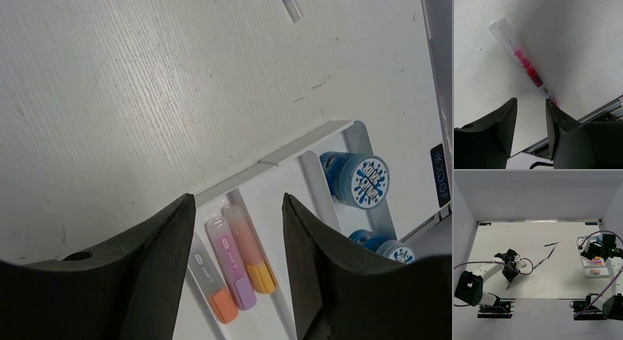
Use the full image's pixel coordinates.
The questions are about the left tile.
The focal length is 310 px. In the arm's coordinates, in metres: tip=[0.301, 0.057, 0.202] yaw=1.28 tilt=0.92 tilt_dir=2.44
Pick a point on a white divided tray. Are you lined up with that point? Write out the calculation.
White divided tray: at (313, 140)
Spot straight below the gripper: (160, 170)
Error right in the picture ≈ 0.167 m
Error up in the picture ≈ 0.033 m
Picture right, in the arm's axes = (cos(yaw), sin(yaw)) = (cos(1.28), sin(1.28)) = (0.287, 0.958)
Picture up, in the arm's axes = (-sin(yaw), cos(yaw)) = (-0.958, 0.287)
Move = error right * picture right + error up * picture up = 0.167 * (0.287, 0.958) + 0.033 * (-0.958, 0.287) = (0.016, 0.169) m
New position = tip + move = (0.301, 0.057) + (0.016, 0.169) = (0.317, 0.226) m
Distance to move = sqrt(0.016^2 + 0.169^2) = 0.170 m
Lined up (within 0.02 m)? 0.170 >= 0.02, so no
